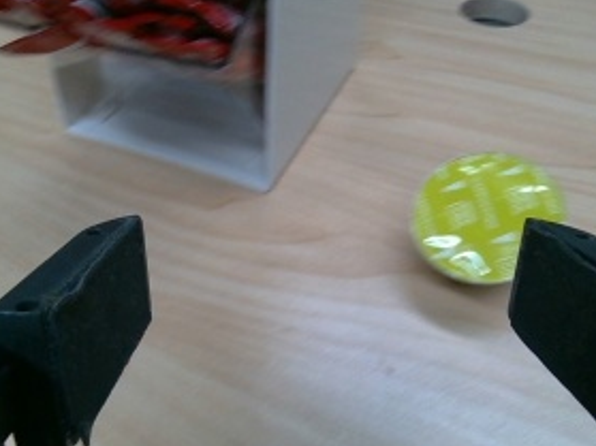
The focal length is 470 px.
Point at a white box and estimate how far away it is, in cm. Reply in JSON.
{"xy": [227, 129], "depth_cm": 26.7}
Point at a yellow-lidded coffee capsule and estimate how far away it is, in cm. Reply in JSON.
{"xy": [490, 188], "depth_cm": 19.1}
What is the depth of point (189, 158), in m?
0.25
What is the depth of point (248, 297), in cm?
19.7
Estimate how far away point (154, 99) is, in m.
0.29
